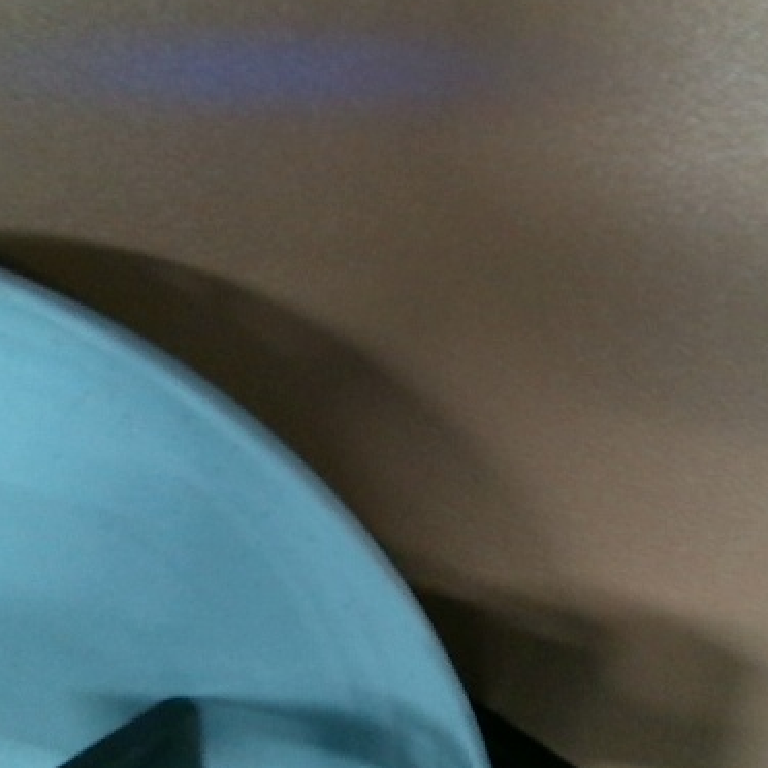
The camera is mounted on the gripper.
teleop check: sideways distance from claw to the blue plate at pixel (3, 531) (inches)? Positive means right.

-1.9

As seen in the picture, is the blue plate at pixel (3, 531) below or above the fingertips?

above

